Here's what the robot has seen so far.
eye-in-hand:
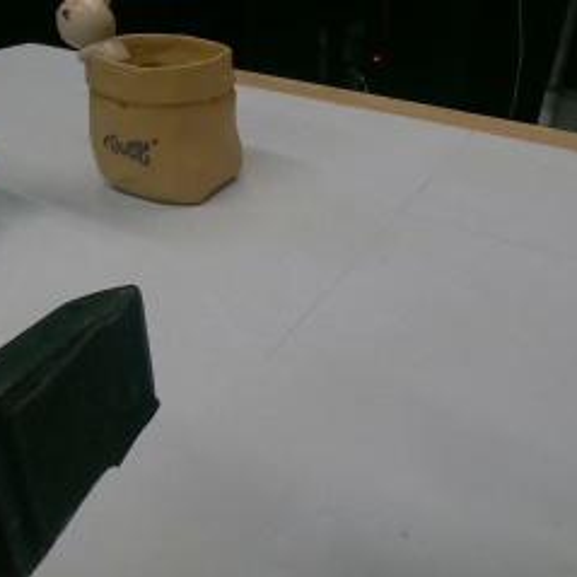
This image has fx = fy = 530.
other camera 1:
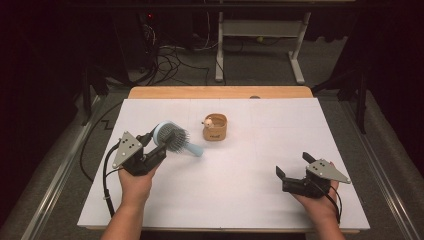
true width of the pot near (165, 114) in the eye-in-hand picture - 7.8 cm.
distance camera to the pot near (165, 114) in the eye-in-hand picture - 26.8 cm.
